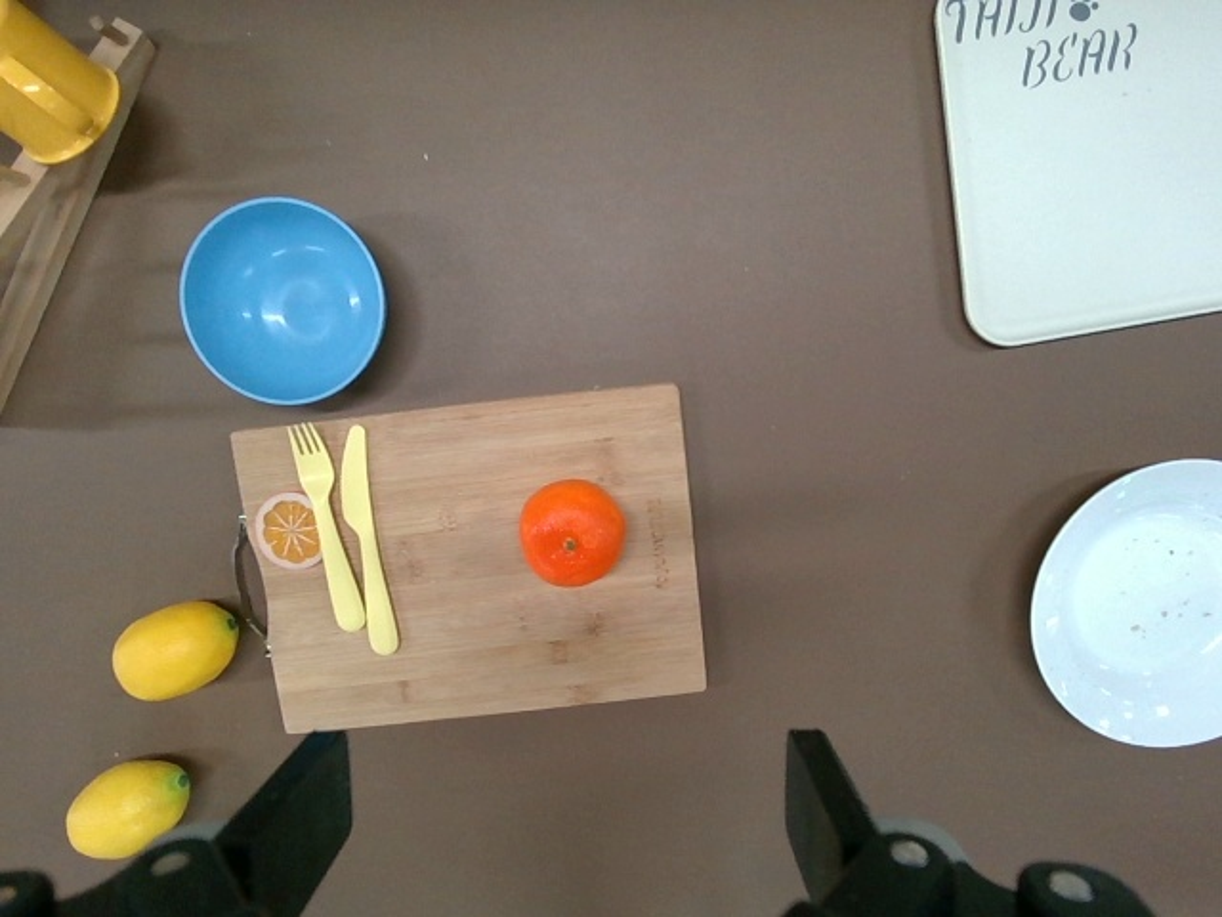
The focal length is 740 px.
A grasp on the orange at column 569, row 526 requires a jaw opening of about 70 millimetres.
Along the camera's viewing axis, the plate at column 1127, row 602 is 575 millimetres out.
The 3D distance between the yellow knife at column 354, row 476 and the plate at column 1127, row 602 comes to 601 millimetres.
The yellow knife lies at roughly 539 millimetres from the camera.
